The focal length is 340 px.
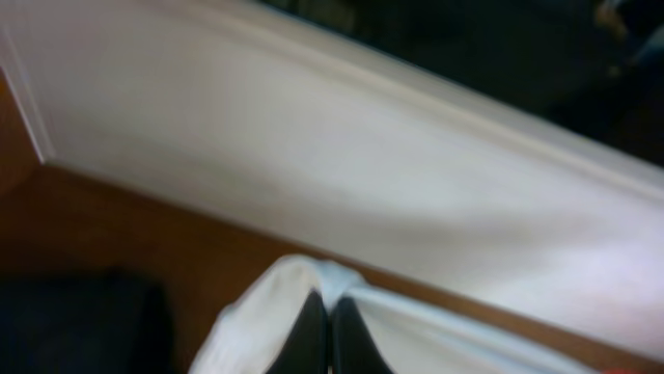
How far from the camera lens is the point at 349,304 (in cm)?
8.1

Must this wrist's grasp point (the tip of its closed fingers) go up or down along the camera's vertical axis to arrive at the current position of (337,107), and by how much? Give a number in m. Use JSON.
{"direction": "up", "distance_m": 0.142}

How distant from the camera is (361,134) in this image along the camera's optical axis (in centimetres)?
48.1

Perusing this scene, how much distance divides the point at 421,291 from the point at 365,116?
0.425m

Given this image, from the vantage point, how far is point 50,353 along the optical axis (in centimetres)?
43.2

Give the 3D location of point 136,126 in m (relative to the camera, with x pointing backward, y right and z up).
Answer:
(-0.531, -0.314, 0.098)

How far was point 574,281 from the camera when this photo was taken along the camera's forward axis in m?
0.642

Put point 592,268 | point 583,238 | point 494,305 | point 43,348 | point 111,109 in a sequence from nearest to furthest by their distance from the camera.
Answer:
1. point 43,348
2. point 111,109
3. point 583,238
4. point 592,268
5. point 494,305

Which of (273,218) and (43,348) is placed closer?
(43,348)

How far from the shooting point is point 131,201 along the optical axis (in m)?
0.634

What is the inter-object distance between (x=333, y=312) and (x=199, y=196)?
1.980 ft

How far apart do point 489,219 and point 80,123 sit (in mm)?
692

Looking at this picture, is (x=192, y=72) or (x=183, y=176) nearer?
(x=192, y=72)

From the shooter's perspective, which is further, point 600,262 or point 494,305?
point 494,305

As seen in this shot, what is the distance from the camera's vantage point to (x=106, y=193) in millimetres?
627

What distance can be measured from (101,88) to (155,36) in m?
0.141

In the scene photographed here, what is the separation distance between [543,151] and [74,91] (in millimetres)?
682

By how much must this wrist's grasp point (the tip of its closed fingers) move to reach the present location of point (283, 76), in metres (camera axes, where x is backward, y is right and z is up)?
(-0.341, -0.064, 0.178)

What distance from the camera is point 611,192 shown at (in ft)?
1.597

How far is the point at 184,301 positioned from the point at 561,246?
25.48 inches

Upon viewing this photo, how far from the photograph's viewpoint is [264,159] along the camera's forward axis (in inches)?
21.31

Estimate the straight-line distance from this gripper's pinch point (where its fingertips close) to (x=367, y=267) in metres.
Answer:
0.626

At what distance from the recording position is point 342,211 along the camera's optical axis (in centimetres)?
59.9

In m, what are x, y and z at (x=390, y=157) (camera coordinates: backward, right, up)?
(-0.501, 0.084, 0.045)

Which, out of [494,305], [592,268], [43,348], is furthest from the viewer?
[494,305]

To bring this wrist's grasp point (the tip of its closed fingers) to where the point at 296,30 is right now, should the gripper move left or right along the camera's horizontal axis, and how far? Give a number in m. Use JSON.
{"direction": "left", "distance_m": 0.044}

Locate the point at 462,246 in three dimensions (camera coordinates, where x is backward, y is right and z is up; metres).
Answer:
(-0.618, 0.236, -0.108)
